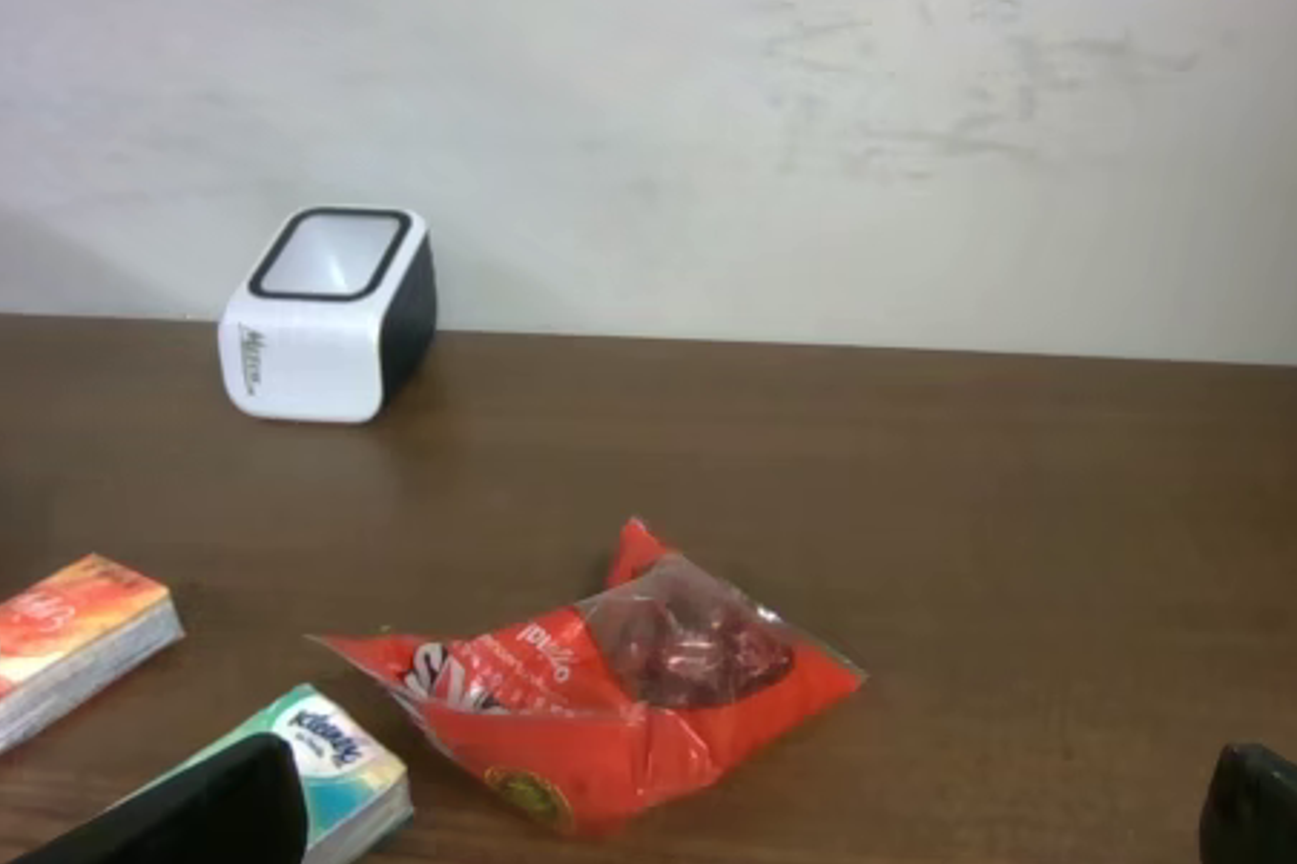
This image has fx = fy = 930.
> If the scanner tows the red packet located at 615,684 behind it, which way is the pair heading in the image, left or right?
left
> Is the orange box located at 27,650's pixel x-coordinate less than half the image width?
yes
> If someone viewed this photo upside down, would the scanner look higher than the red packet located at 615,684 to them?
no
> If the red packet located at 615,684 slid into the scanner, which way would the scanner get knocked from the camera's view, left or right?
left
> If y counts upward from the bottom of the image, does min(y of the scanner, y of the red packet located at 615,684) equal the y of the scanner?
no
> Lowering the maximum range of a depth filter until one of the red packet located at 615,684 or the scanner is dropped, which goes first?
the scanner
